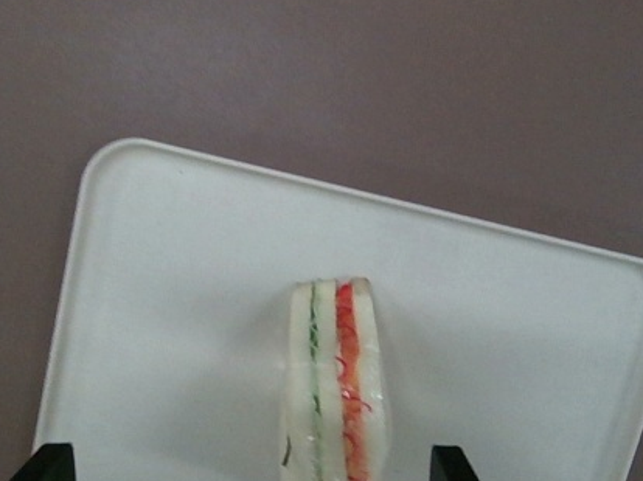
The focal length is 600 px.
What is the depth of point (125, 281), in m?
0.38
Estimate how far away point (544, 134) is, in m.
0.37
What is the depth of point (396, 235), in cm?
37.5
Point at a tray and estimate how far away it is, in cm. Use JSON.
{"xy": [527, 342], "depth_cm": 38.4}
